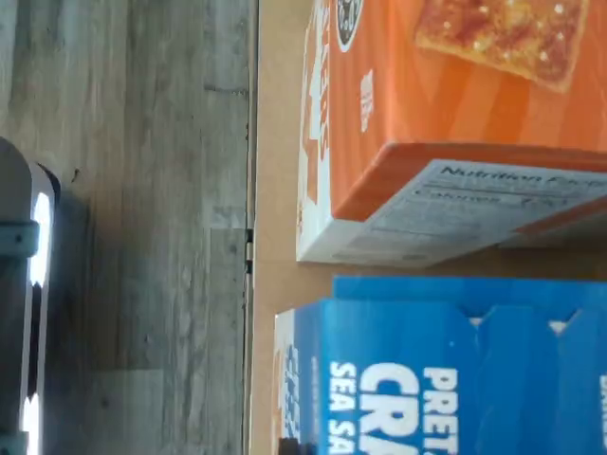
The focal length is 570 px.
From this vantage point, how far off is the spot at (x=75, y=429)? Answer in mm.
961 millimetres or so.
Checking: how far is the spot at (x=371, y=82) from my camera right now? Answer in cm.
Depth: 13.2 centimetres.
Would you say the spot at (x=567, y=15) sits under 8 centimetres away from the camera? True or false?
False
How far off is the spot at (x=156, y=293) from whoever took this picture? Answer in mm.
Depth: 1011 millimetres.
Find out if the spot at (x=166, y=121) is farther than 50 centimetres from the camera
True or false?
True
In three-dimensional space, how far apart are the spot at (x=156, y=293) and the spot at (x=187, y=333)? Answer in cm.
They're about 8.8 centimetres apart.
